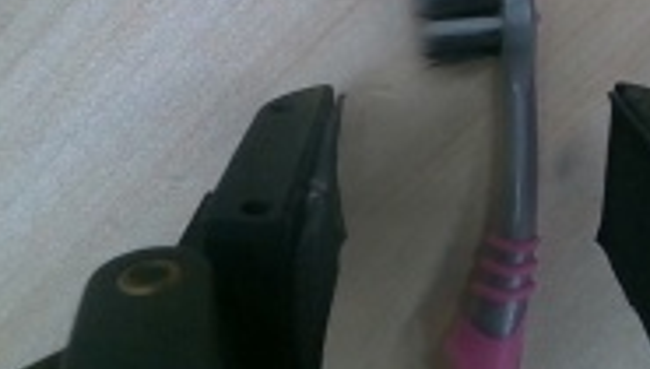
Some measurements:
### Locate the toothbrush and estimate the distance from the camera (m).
(511, 188), 0.118 m

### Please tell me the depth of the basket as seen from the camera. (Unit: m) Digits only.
Not in frame

